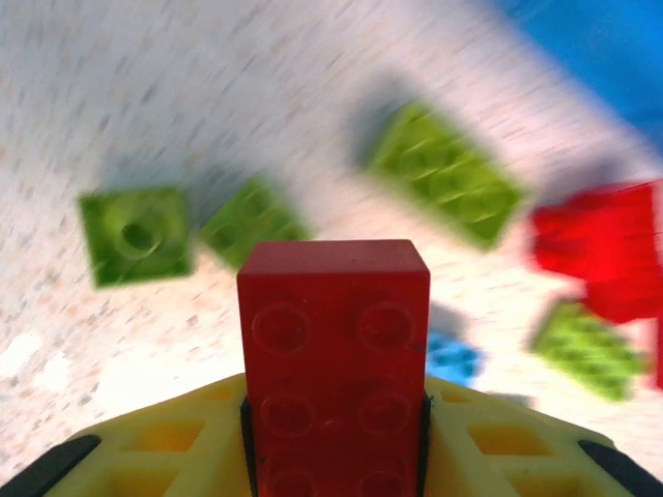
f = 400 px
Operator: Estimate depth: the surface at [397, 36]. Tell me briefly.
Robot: 0.167 metres.
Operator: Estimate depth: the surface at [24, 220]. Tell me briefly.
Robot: 0.142 metres.
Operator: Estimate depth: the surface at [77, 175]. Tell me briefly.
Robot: 0.145 metres.
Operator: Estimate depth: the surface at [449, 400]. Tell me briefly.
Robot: 0.076 metres.
